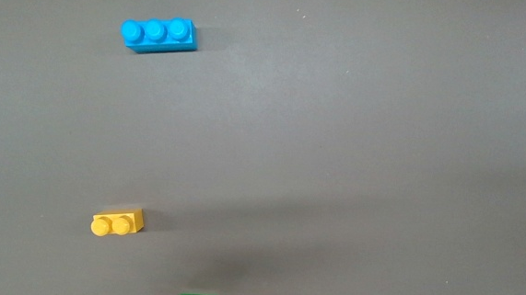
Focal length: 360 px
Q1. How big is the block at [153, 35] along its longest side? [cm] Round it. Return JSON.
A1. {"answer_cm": 10}

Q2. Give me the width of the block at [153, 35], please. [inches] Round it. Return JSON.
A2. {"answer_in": 2}

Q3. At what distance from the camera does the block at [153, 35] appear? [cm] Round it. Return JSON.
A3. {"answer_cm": 48}

